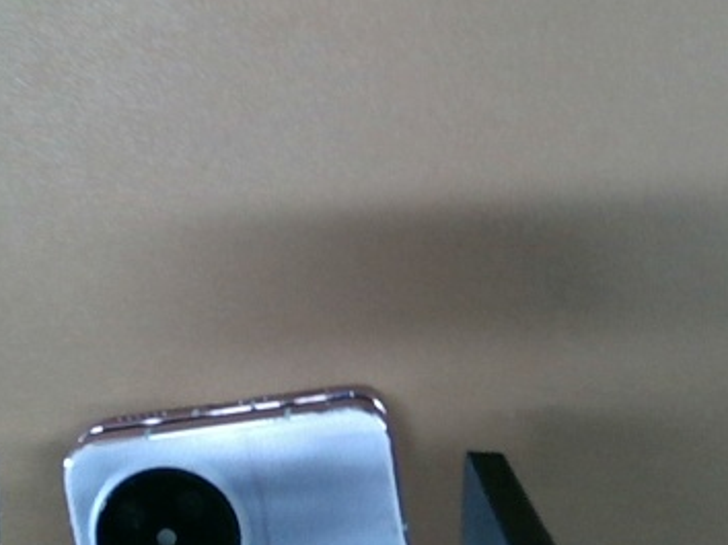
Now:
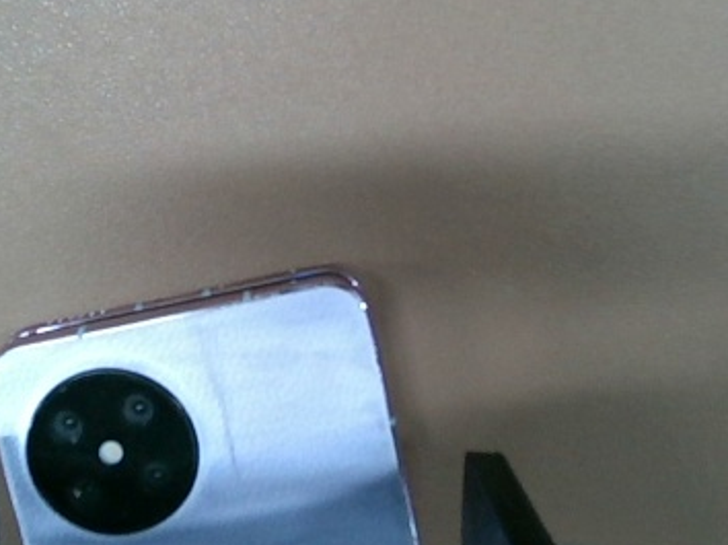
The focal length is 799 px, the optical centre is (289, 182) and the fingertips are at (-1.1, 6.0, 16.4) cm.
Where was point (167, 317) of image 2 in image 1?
[220, 427]
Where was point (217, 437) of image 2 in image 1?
[256, 532]
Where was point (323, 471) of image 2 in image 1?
out of view
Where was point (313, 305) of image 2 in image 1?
[343, 426]
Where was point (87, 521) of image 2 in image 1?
out of view
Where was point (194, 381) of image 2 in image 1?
[239, 483]
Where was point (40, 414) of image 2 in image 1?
[109, 502]
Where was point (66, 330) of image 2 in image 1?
[135, 429]
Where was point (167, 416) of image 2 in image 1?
[215, 511]
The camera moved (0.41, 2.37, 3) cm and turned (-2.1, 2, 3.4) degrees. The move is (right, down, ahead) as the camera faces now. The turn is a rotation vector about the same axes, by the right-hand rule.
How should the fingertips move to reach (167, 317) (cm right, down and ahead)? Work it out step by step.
Same point in image 1: (220, 427)
Lens distortion: small
Without the rotation = (220, 427) rotated by (2.1, -2, -3.4) degrees = (206, 401)
Shift in y = 401 - 317 = 84 px
Pixels from centre = 401 - 182 = 219 px
Depth = (focal length * move down - pixels from centre * move ahead) / shift = (799 * 2.37 - 219 * 3) / 84 = (1893.63 - 657) / 84 = 1236.63 / 84 = 14.7 cm
Right of the camera = (x - centre x) * depth / focal length = (167 - 289) * 14.7 / 799 = -2.2 cm
Down from the camera = (y - centre y) * depth / focal length = (317 - 182) * 14.7 / 799 = 2.5 cm
From the fingertips = (right, down, depth) - fingertips = (-2.2, 2.5, 14.7) - (-1.1, 6.0, 16.4) = (-1.1, -3.5, -1.7) cm
Between the fingers? no
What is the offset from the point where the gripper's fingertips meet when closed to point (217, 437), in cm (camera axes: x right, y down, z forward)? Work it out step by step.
Same point in image 1: (256, 532)
Lens distortion: small
Without the rotation = (256, 532) rotated by (2.1, -2, -3.4) degrees = (248, 500)
Shift in y = 500 - 437 = 63 px
Pixels from centre = 500 - 182 = 318 px
Depth = (focal length * move down - pixels from centre * move ahead) / shift = (799 * 2.37 - 318 * 3) / 63 = (1893.63 - 954) / 63 = 939.63 / 63 = 14.9 cm
Right of the camera = (x - centre x) * depth / focal length = (217 - 289) * 14.9 / 799 = -1.3 cm
Down from the camera = (y - centre y) * depth / focal length = (437 - 182) * 14.9 / 799 = 4.8 cm
From the fingertips = (right, down, depth) - fingertips = (-1.3, 4.8, 14.9) - (-1.1, 6.0, 16.4) = (-0.2, -1.2, -1.5) cm
Between the fingers? maybe
